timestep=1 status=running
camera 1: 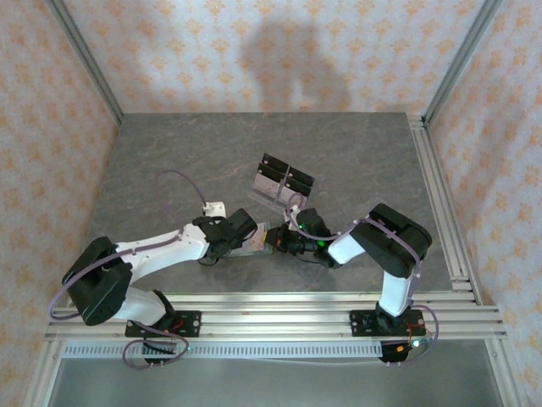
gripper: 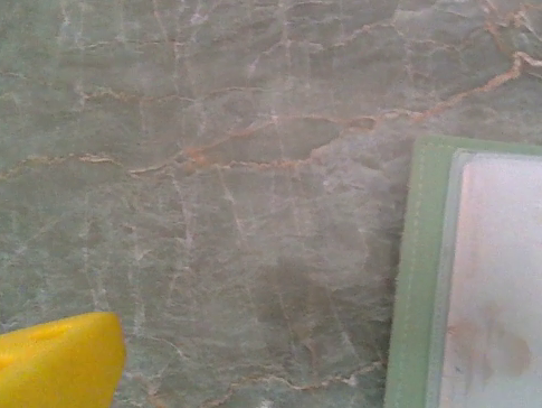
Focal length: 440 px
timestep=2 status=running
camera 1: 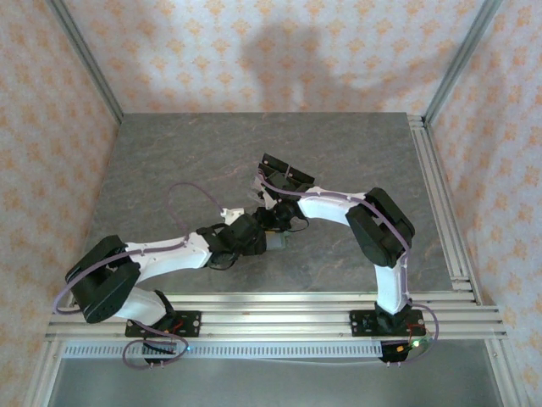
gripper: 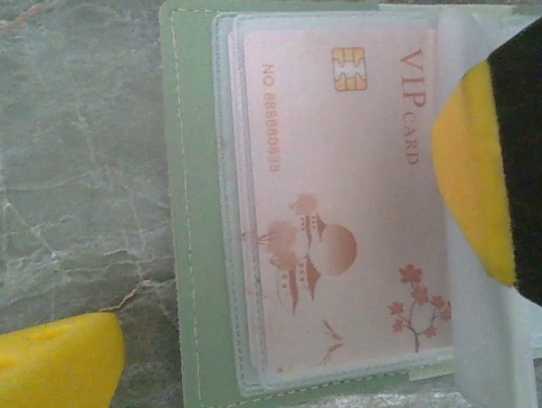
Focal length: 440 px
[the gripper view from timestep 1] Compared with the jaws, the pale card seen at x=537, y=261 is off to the right.
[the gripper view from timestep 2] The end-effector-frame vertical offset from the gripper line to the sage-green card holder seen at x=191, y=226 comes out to one centimetre up.
